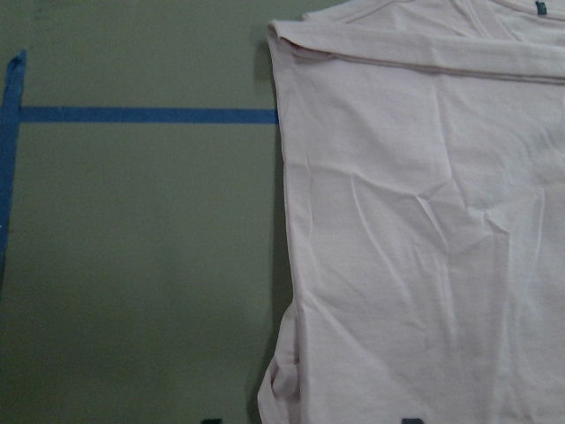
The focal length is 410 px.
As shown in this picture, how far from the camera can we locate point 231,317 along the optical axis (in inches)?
8.64

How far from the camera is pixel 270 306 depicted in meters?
0.225

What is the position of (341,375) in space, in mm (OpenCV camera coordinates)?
(31, 87, 220)

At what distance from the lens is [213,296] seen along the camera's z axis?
221 millimetres

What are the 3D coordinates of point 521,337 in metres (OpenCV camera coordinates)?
(0.141, 0.073, 0.242)

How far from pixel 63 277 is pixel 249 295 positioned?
9.6 cm

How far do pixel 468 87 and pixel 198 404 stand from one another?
262mm

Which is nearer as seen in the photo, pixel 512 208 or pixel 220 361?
pixel 220 361

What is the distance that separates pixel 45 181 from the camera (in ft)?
0.729

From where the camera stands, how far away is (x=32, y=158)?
0.224 metres

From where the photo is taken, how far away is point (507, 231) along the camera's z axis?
10.16 inches

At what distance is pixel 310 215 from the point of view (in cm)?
24.1

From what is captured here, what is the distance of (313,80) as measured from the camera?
26.5 centimetres

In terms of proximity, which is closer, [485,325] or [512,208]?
[485,325]

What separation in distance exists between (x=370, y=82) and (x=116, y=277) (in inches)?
7.75

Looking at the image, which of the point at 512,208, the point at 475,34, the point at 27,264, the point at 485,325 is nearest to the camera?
the point at 27,264

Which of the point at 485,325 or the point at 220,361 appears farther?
the point at 485,325

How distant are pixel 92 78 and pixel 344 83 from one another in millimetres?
155

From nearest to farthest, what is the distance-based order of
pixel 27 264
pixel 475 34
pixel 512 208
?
pixel 27 264 → pixel 512 208 → pixel 475 34

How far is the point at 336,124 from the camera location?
0.259 m

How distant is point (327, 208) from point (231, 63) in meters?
0.110

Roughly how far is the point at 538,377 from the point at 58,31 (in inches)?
13.80

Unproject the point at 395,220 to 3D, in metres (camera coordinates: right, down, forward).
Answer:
(0.068, 0.004, 0.249)
